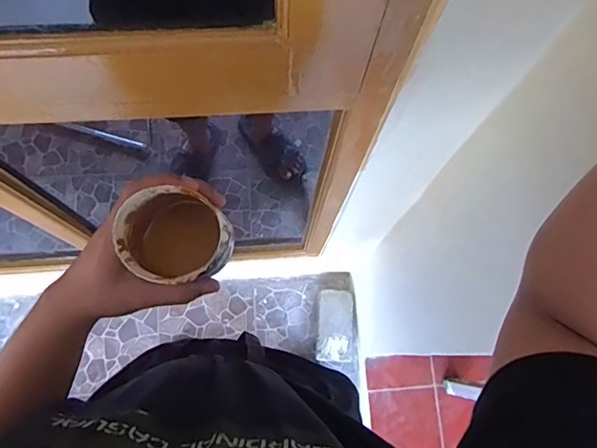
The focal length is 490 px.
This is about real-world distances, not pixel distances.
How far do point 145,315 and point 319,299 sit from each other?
0.537m

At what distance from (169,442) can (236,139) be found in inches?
56.71

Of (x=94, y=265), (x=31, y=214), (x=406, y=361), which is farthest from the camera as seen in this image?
(x=406, y=361)

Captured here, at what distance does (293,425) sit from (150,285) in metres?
0.143

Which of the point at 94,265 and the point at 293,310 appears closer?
the point at 94,265

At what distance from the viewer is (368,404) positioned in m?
1.435

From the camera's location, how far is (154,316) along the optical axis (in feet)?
4.954

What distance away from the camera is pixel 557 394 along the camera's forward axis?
0.889ft

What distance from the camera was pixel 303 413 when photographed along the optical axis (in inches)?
14.45

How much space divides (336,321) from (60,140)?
1.113 m

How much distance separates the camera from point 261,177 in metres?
1.647

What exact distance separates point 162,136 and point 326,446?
4.879 ft

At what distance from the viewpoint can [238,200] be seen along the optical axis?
1.631 m

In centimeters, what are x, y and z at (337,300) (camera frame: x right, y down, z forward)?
(11.6, 22.9, 147.5)

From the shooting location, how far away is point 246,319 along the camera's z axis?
5.006ft

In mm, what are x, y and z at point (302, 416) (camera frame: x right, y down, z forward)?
(3, 141, 361)

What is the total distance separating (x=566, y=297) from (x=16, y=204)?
633 mm

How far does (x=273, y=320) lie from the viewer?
5.012 feet

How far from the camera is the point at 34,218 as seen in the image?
66.3cm

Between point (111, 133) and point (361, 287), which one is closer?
point (361, 287)

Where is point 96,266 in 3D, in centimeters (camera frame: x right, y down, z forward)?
(-14.5, 3.1, 35.0)

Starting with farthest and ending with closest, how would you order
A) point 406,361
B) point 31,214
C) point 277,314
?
point 277,314 > point 406,361 > point 31,214

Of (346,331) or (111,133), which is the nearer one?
(346,331)
